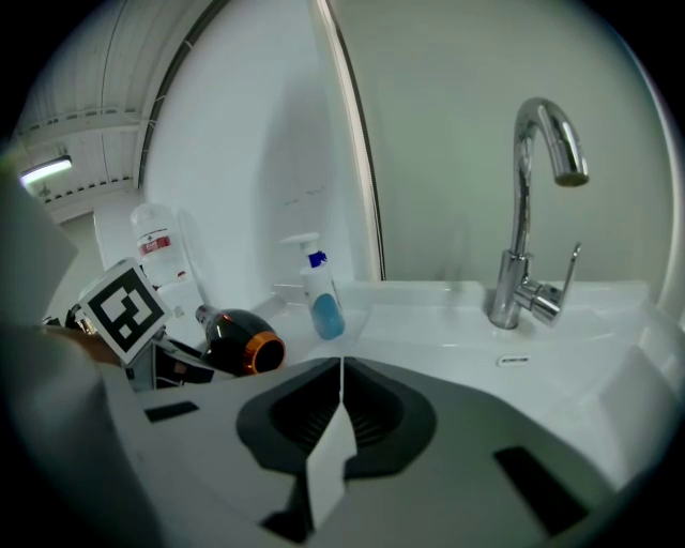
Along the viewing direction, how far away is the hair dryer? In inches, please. 5.7 inches
